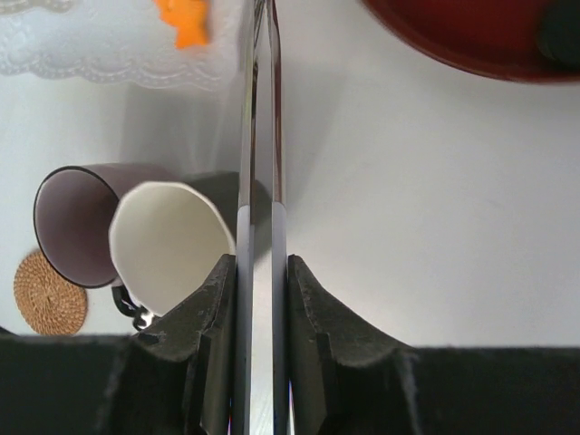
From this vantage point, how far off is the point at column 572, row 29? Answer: about 226 mm
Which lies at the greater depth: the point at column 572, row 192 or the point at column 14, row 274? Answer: the point at column 14, row 274
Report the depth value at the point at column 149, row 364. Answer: about 39 mm
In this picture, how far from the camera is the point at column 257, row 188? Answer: about 139 mm
